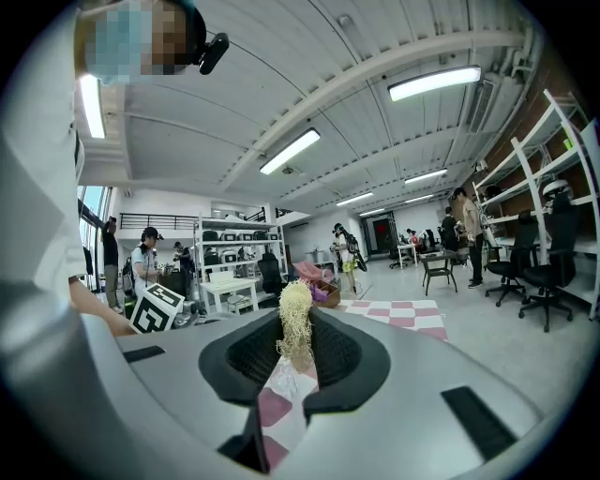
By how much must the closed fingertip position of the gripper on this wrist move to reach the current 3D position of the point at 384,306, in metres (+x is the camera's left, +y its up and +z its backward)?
(-0.366, -0.231, -0.396)

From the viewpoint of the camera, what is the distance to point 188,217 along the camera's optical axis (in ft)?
22.366

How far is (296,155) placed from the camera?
255.4cm

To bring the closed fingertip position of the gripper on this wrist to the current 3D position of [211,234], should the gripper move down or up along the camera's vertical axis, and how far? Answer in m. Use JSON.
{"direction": "up", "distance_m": 0.111}

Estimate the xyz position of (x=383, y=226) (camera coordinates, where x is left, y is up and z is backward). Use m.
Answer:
(-3.508, 0.471, -5.295)

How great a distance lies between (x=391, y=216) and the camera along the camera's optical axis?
5086mm

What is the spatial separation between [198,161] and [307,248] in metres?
4.422

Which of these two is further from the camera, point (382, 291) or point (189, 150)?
point (382, 291)

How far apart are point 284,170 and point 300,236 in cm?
346.6

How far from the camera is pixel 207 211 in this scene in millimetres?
7481

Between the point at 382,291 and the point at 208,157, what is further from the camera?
the point at 382,291

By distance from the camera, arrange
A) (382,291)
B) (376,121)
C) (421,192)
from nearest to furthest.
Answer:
(376,121), (382,291), (421,192)

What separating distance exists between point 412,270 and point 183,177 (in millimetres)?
6455

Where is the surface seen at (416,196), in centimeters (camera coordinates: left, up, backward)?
(-475.6, 166.9, -460.7)

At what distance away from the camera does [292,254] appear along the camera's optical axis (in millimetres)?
5783

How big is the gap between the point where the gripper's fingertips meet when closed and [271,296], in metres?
3.052

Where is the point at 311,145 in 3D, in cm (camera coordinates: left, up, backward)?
(-24.3, 169.1, -232.6)

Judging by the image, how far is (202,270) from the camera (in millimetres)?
2129

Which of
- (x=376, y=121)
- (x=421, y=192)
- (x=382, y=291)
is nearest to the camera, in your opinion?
(x=376, y=121)

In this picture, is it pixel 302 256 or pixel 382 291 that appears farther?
pixel 302 256

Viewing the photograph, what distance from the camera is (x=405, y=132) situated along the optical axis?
74.75 inches

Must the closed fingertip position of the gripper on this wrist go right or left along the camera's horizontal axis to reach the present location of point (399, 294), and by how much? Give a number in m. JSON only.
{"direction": "right", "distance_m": 1.924}

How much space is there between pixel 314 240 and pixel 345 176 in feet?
8.565

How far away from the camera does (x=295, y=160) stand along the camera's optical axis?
107.87 inches

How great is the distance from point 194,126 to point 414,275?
5.482 metres

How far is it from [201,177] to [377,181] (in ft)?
15.980

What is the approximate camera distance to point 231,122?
1546 millimetres
